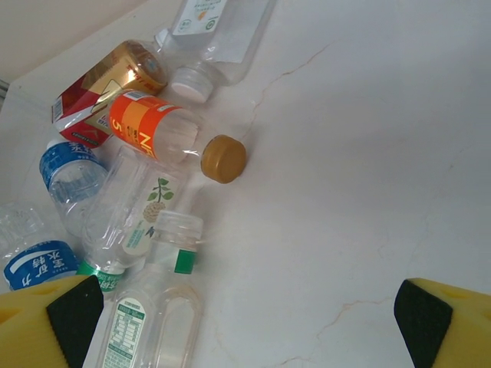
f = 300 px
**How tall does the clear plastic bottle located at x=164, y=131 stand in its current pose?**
6.2cm

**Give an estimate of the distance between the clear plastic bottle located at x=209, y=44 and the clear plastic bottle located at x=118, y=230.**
19.0cm

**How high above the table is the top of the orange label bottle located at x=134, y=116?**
6.2cm

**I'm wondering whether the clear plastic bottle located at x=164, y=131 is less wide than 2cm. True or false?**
False

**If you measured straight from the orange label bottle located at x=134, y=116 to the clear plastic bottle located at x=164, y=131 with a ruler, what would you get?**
4.0cm

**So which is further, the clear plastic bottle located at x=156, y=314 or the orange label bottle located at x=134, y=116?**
The orange label bottle

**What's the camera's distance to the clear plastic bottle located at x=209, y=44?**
28.2cm

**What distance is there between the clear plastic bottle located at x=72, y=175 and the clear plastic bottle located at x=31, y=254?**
9.4cm

